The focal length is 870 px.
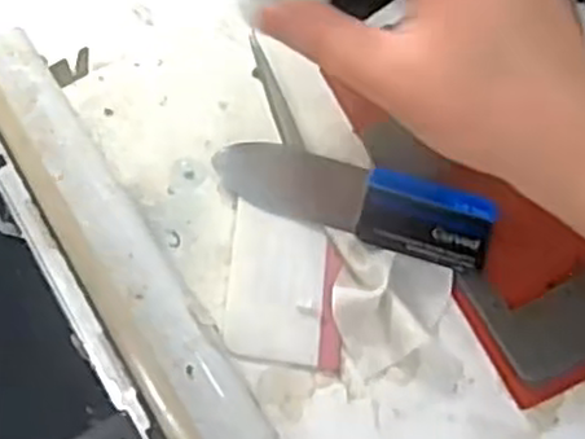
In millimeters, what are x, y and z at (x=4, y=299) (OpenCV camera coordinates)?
(-75, 21, 216)

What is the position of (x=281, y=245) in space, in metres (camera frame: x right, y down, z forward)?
(-0.007, 0.011, 0.388)

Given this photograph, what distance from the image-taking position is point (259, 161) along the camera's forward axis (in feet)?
1.294

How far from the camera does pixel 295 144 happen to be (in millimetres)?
400

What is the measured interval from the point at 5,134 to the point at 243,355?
0.178 meters

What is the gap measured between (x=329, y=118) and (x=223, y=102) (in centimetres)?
4.9

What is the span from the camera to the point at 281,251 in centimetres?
38.7

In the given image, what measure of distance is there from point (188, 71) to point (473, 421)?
195mm

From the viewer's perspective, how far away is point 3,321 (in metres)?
0.215

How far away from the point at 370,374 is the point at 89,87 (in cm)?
17.9

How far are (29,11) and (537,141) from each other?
23.8cm

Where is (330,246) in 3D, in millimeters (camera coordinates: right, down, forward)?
(14, 11, 389)

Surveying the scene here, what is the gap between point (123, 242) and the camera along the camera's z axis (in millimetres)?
298

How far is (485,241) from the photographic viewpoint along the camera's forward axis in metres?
0.397

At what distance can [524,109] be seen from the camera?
0.294m

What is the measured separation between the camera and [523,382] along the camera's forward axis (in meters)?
0.388

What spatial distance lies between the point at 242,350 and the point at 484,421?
0.103 m

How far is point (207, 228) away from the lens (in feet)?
1.269
